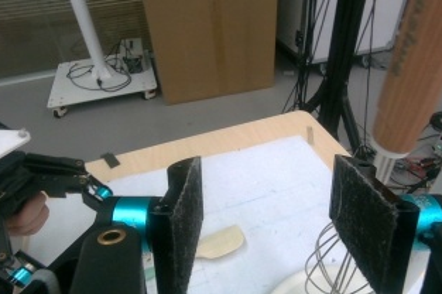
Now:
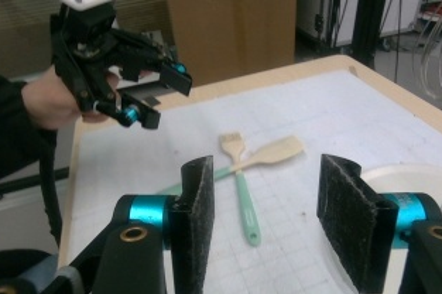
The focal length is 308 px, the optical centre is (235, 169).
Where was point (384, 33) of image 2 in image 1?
[362, 51]
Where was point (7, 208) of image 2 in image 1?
out of view
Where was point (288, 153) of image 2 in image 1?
[228, 248]
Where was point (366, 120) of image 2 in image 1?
[309, 204]
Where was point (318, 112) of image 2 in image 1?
[266, 190]
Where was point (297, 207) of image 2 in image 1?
out of view
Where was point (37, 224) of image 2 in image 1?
hidden
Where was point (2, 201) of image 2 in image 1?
out of view
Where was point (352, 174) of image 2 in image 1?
on the gripper
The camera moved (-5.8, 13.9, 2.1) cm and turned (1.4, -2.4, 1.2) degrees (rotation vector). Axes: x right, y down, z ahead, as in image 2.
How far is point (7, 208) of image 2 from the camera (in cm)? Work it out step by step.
Match in image 1: out of view, so can't triangulate
Depth by eye ≈ 134.5 cm
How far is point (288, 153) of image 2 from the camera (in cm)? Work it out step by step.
Match in image 1: (228, 248)
Lens distortion: small
Corrected for the turn = (228, 248) rotated by (-1.4, 2.4, -1.2) degrees = (243, 256)
Shift in y = 256 − 153 = 103 px
Pixels from centre = 256 − 169 = 87 px
Depth = (focal length × move down − pixels from centre × move ahead) / shift = (308 × 13.9 − 87 × 2.1) / 103 = (4281.2 − 182.7) / 103 = 4098.5 / 103 = 39.8 cm
